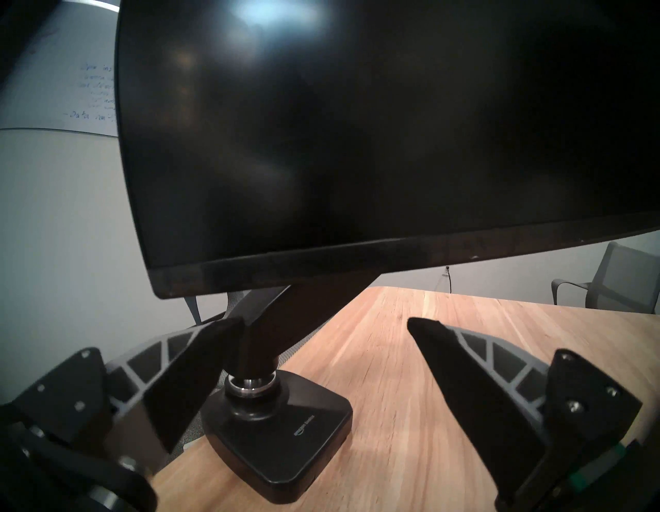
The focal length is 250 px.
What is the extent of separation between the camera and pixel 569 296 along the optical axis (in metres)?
1.699

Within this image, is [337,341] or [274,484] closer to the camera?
[274,484]

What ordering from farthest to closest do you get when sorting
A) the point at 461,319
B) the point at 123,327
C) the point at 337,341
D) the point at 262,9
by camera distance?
the point at 123,327 > the point at 461,319 > the point at 337,341 > the point at 262,9

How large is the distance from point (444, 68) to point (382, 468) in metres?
0.238

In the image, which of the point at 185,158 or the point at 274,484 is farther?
the point at 274,484

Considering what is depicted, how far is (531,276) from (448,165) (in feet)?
8.683

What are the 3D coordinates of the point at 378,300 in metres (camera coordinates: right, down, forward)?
(0.107, 0.097, 0.529)

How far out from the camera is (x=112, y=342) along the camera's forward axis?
111.5cm

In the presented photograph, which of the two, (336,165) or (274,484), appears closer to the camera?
(336,165)

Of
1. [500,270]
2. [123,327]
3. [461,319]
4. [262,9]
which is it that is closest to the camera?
[262,9]

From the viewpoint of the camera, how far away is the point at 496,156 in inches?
3.59

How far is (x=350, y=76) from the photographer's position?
8.2cm

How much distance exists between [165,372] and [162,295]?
0.049 m

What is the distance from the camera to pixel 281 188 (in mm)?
91

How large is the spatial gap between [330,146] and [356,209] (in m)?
0.025

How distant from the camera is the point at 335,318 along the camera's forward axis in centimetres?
42.1

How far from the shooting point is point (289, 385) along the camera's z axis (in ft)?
0.702

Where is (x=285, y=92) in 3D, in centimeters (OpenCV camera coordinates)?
(-1.5, -5.6, 8.2)

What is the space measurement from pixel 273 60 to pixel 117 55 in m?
0.066

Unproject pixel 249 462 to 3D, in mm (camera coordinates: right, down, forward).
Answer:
(-50, 131, 139)

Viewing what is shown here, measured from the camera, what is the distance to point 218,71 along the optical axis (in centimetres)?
7.9

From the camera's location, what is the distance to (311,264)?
0.327 ft

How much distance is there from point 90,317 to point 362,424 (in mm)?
1425
